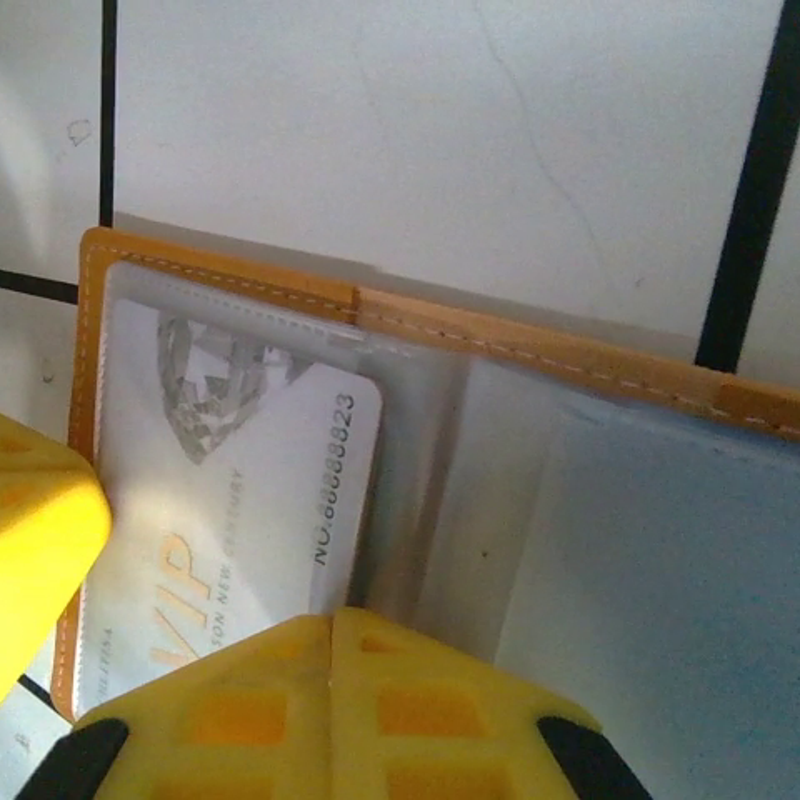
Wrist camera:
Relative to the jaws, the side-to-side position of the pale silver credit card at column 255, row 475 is 11 mm left.
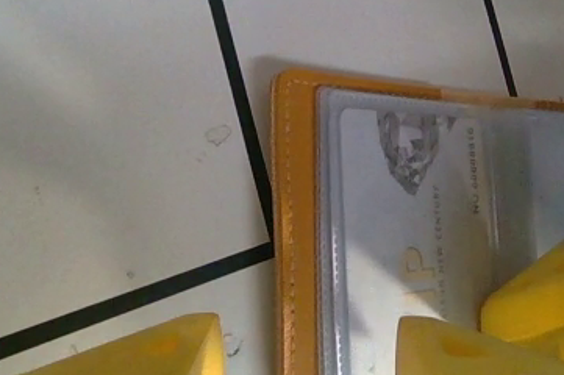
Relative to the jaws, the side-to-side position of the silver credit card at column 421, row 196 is 31 mm right.
